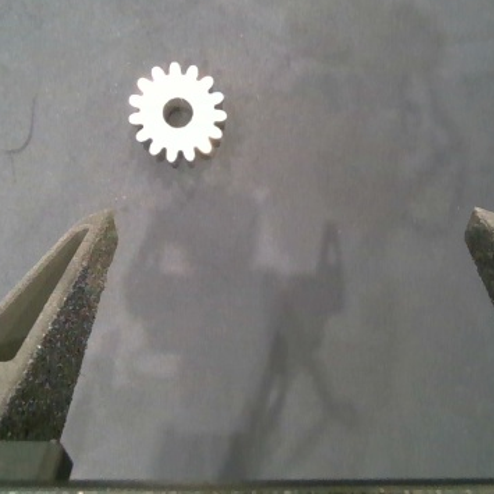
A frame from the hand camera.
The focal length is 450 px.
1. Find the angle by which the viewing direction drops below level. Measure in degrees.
83 degrees
